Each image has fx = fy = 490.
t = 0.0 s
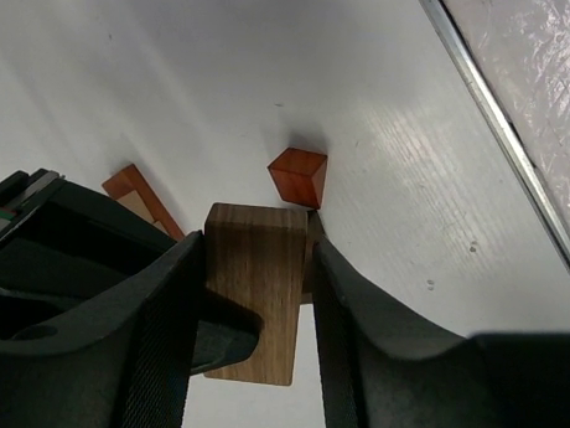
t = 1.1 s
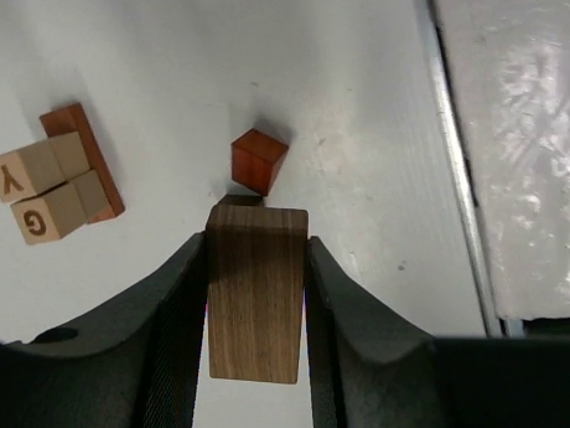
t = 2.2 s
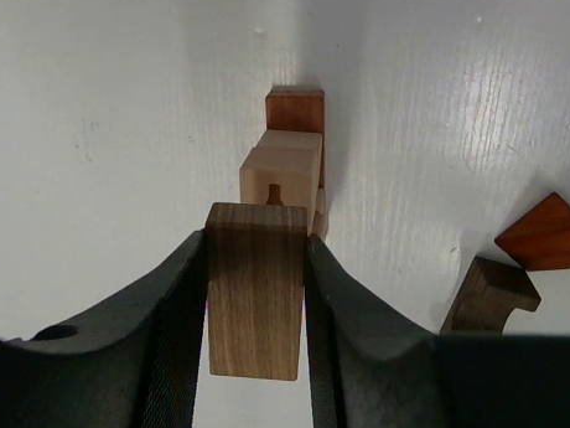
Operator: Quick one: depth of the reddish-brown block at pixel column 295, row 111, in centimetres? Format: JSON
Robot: {"result_cm": 24.5}
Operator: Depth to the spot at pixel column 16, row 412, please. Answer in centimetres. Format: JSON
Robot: {"result_cm": 4.7}
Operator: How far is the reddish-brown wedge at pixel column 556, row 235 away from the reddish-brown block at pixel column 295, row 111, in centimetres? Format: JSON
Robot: {"result_cm": 14.2}
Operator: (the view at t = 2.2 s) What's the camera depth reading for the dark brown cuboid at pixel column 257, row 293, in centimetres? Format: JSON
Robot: {"result_cm": 14.8}
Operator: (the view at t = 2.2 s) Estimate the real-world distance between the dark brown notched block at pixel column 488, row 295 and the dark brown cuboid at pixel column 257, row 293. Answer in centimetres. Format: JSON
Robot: {"result_cm": 16.1}
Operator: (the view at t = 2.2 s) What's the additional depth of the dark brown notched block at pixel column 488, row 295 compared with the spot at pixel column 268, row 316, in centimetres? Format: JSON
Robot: {"result_cm": 10.7}
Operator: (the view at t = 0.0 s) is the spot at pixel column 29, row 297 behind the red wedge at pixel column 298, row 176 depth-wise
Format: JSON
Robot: {"result": false}
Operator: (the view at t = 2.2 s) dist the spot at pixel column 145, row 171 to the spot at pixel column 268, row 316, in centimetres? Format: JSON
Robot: {"result_cm": 16.5}
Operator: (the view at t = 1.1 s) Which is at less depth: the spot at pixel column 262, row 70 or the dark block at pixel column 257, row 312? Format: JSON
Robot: {"result": "dark block at pixel column 257, row 312"}
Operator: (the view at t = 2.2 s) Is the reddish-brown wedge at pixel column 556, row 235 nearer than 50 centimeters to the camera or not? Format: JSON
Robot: {"result": true}
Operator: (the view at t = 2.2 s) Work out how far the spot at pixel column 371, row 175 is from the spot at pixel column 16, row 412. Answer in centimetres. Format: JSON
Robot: {"result_cm": 23.7}
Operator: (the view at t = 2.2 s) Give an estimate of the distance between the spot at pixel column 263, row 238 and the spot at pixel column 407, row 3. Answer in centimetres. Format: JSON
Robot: {"result_cm": 15.3}
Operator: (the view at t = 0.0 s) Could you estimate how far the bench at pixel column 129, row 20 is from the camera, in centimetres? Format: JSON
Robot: {"result_cm": 33.4}
